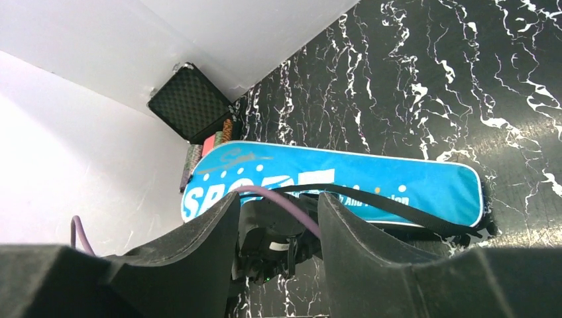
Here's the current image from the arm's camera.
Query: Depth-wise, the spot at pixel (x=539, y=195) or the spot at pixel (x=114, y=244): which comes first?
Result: The spot at pixel (x=539, y=195) sits closer.
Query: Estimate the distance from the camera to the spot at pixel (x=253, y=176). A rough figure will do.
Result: Close to 641 mm.
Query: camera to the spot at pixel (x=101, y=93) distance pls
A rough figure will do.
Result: The depth is 1019 mm.
